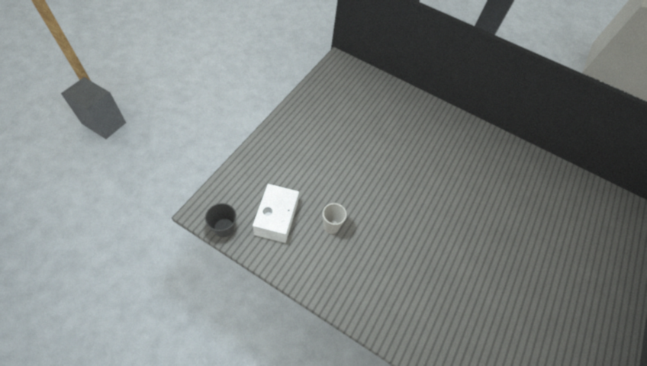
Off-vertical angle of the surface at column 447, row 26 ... 0 degrees
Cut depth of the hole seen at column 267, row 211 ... 3.7 centimeters
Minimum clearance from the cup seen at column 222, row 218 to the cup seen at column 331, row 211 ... 24.7 centimeters
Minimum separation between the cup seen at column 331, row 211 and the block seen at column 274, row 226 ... 8.9 centimeters
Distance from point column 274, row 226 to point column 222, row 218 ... 17.8 centimeters
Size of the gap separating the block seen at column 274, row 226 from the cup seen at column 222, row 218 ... 5.1 centimeters
